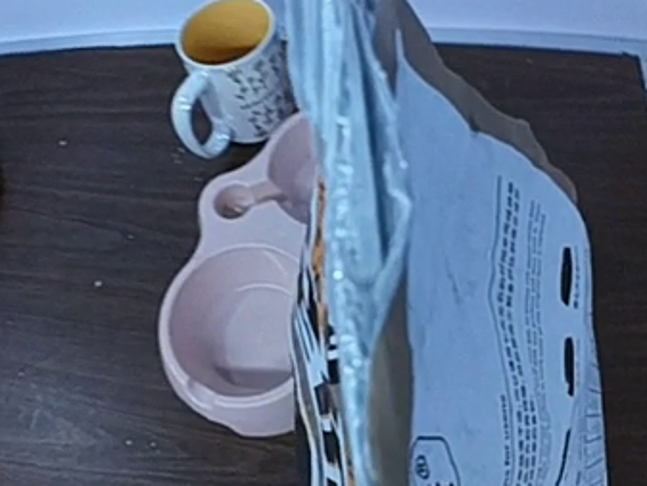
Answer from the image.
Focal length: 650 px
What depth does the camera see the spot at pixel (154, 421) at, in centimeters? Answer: about 51.8 cm
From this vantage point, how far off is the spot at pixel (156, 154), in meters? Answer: about 0.636 m
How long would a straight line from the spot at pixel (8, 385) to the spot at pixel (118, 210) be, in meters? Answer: about 0.198 m
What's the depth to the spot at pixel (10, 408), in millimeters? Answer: about 538 mm
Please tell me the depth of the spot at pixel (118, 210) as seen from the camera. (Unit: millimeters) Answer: about 613 mm
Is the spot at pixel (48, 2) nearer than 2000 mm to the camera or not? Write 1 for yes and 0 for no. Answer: 1
